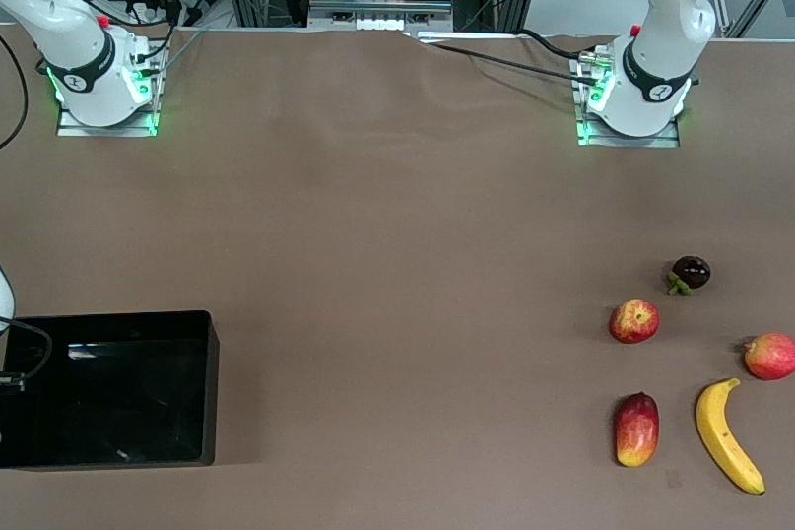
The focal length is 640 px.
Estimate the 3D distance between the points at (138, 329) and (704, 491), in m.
0.977
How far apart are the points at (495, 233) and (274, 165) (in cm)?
44.1
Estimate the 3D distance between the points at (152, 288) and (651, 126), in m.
0.994
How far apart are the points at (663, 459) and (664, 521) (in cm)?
9.9
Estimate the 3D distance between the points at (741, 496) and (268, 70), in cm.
116.8
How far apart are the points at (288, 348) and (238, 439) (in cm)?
17.8
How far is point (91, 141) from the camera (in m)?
1.253
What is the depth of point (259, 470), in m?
1.052
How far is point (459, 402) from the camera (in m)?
1.086
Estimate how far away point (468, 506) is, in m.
1.030
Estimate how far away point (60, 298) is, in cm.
114.6
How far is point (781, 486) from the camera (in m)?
1.040
